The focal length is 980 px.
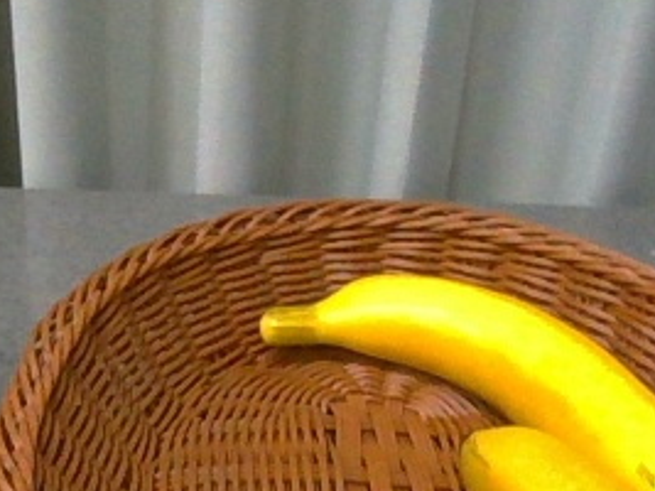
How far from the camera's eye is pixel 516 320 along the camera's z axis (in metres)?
0.39

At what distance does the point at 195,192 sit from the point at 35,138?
10.9 centimetres

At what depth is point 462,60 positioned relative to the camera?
65.0 cm

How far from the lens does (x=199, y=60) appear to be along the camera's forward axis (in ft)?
2.04

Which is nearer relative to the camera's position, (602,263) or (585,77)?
(602,263)

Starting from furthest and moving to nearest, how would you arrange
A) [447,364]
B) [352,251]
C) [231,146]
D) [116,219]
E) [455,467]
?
[231,146], [116,219], [352,251], [447,364], [455,467]

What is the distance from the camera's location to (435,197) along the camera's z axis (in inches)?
26.98

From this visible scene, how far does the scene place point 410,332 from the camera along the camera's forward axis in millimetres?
397

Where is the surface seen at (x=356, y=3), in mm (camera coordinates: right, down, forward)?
(16, -150, 641)

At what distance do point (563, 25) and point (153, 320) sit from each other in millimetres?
383

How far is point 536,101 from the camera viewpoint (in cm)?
67.3

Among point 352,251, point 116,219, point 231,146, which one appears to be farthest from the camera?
point 231,146

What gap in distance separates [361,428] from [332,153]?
330 millimetres

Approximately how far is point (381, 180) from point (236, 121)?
0.349 feet

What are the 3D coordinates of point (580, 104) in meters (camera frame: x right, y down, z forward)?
(0.156, -0.087, 0.667)

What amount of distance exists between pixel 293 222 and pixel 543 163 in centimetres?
30.7

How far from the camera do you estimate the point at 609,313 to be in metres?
0.40

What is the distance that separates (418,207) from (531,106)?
26.5 cm

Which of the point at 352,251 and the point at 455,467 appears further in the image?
the point at 352,251

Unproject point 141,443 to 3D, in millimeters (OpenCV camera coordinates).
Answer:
(-66, 71, 342)

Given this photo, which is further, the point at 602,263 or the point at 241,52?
the point at 241,52

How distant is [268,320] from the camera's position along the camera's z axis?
39.8 centimetres

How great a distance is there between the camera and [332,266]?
43.0 centimetres
